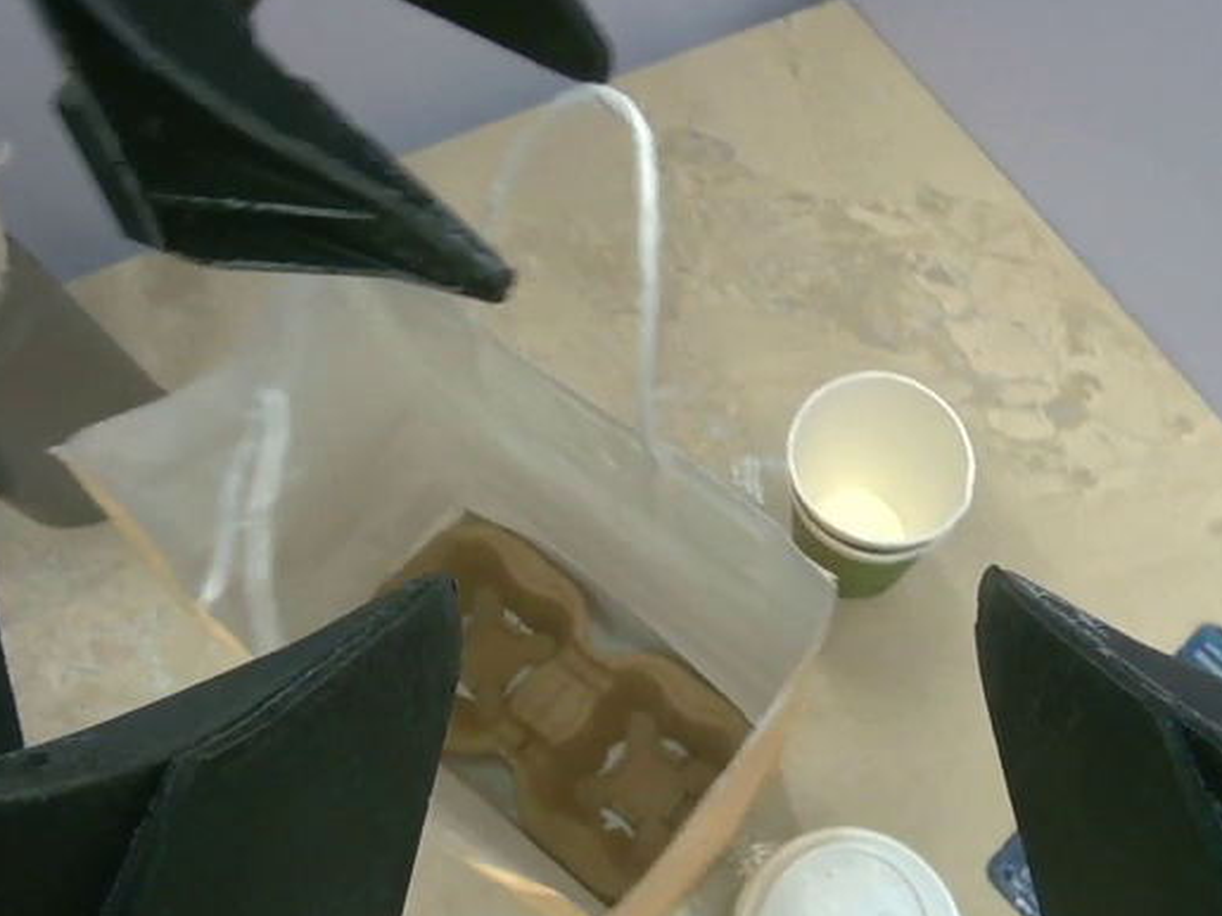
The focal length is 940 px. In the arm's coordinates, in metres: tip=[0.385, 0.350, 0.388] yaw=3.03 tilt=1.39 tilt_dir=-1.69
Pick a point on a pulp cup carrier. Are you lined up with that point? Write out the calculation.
Pulp cup carrier: at (577, 727)
Going straight down, the gripper lands at: (700, 872)
Offset right in the image ≈ -0.062 m
Offset up in the image ≈ 0.063 m
Image right, in the arm's axes = (cos(yaw), sin(yaw)) = (cos(3.03), sin(3.03)) = (-0.994, 0.111)
Image up, in the arm's axes = (-sin(yaw), cos(yaw)) = (-0.111, -0.994)
Move = offset right × image right + offset up × image up = -0.062 × (-0.994, 0.111) + 0.063 × (-0.111, -0.994) = (0.055, -0.070) m
Target = tip + move = (0.385, 0.350) + (0.055, -0.070) = (0.440, 0.280) m
Length of the move = √(0.055² + (-0.070)²) = 0.089 m
Lined up (within 0.02 m)? 0.089 ≥ 0.02, so no
